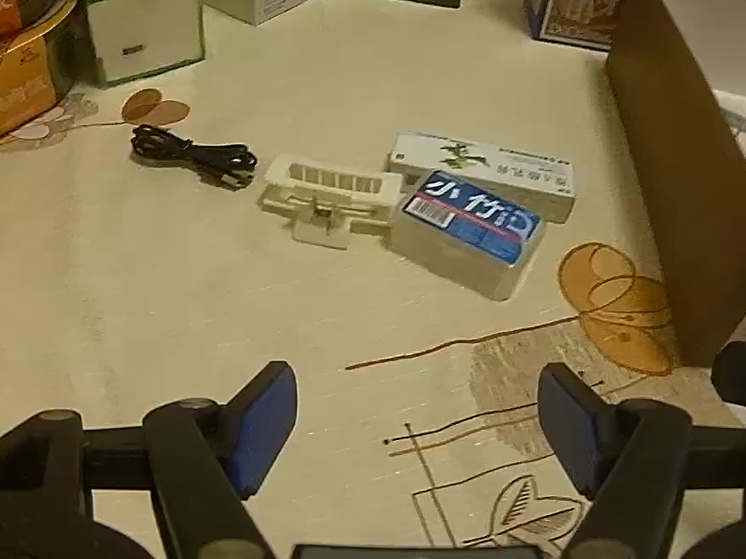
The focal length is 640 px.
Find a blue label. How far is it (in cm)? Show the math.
Pixel: (460, 207)
Opposite edges: (418, 188), (526, 241)
Apparent span = sqrt((526 - 418)^2 + (241 - 188)^2) = 120 px
Actual span ≈ 7.4 cm
Depth = focal length * actual span / apparent span = 640 * 7.4 / 120 = 39.5 cm
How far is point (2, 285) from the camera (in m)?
0.337
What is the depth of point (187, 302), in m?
0.350
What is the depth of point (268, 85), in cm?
50.8
